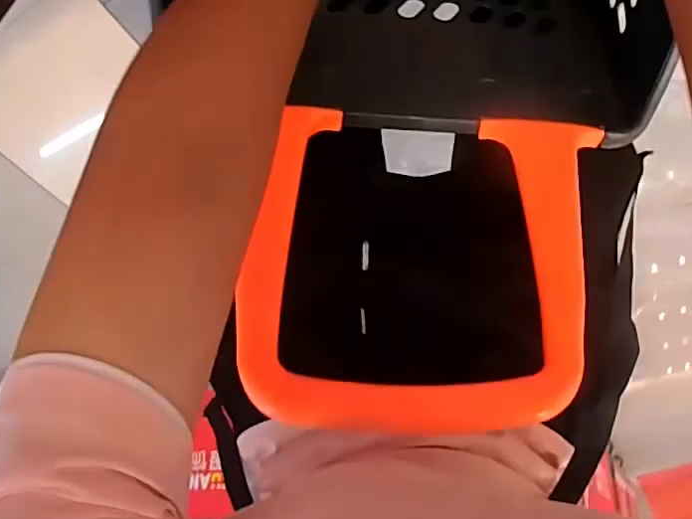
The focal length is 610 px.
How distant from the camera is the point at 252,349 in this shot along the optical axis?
38.3 centimetres

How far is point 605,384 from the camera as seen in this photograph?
0.485 metres

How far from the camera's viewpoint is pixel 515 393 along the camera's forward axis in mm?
377

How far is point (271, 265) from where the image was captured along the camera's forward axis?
1.304 feet

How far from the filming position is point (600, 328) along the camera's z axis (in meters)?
0.501

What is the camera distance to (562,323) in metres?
0.396

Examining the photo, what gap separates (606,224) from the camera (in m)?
0.525

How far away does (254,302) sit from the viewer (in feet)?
1.278

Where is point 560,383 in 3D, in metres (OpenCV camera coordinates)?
(0.139, 0.083, 0.379)

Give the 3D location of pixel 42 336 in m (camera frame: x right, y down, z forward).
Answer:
(-0.106, 0.028, 0.192)

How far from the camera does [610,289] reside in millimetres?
515

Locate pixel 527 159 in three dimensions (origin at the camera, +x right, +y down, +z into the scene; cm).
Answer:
(13.9, -7.7, 45.3)
